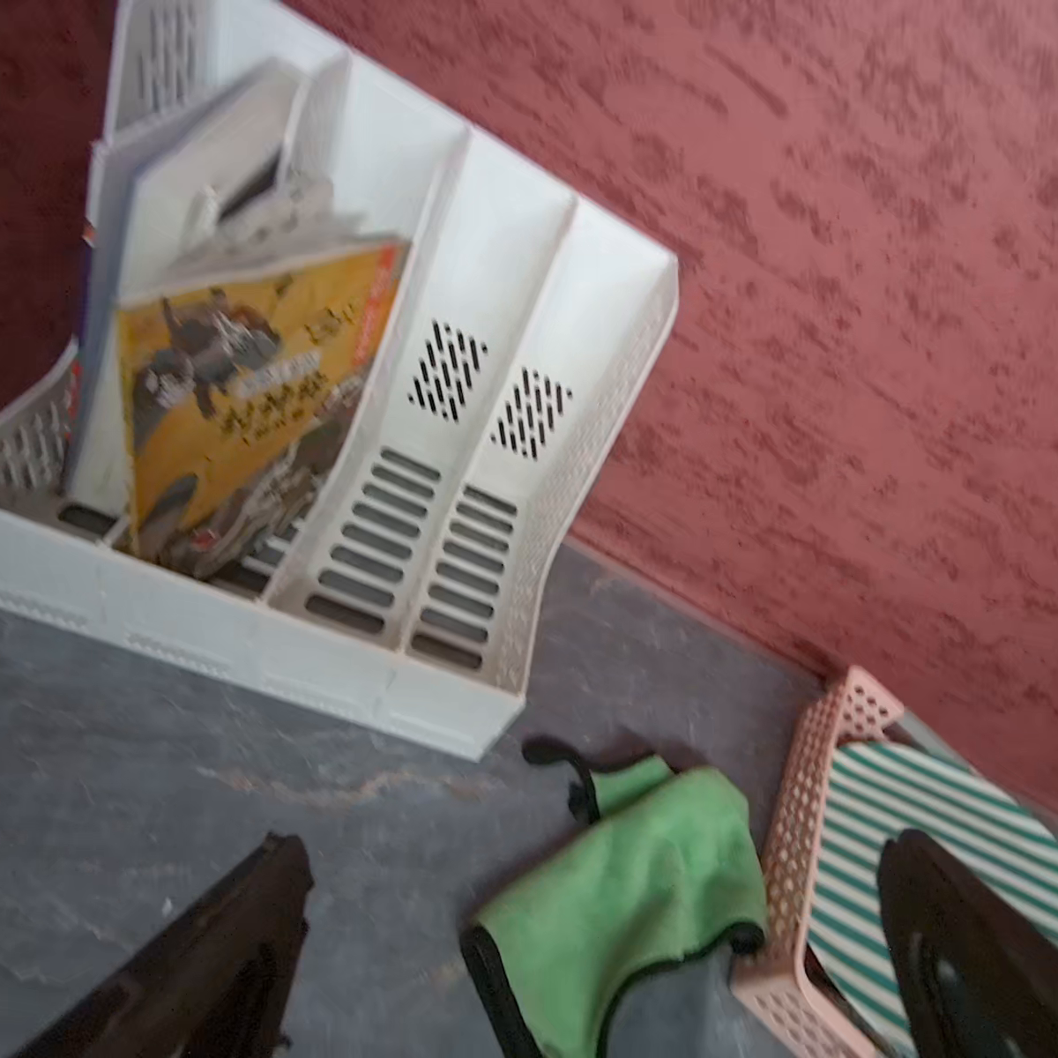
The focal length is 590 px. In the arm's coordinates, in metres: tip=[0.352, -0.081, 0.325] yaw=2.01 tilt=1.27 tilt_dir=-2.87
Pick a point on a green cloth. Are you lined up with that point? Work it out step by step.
Green cloth: at (650, 890)
Spot straight below the gripper: (294, 1039)
Error right in the picture ≈ 0.206 m
Error up in the picture ≈ 0.080 m
Picture right, in the arm's axes = (cos(yaw), sin(yaw)) = (cos(2.01), sin(2.01)) = (-0.425, 0.905)
Picture up, in the arm's axes = (-sin(yaw), cos(yaw)) = (-0.905, -0.425)
Move = error right × picture right + error up × picture up = 0.206 × (-0.425, 0.905) + 0.080 × (-0.905, -0.425) = (-0.160, 0.152) m
Target = tip + move = (0.352, -0.081) + (-0.160, 0.152) = (0.192, 0.071) m
Distance to move = √((-0.160)² + 0.152²) = 0.221 m
Lined up (within 0.02 m)? 0.221 ≥ 0.02, so no
